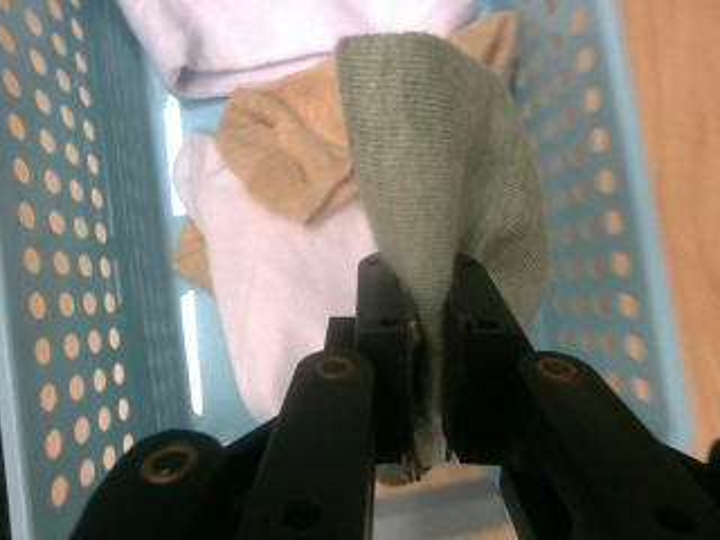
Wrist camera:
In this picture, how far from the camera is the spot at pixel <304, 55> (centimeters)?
22.8 centimeters
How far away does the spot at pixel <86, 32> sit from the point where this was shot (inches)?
8.6 inches
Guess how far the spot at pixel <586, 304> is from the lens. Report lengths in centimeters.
19.8 centimeters
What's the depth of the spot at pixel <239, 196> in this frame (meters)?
0.212 meters
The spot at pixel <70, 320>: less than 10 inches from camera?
yes
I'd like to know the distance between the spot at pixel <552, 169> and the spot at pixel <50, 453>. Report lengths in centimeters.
21.6 centimeters
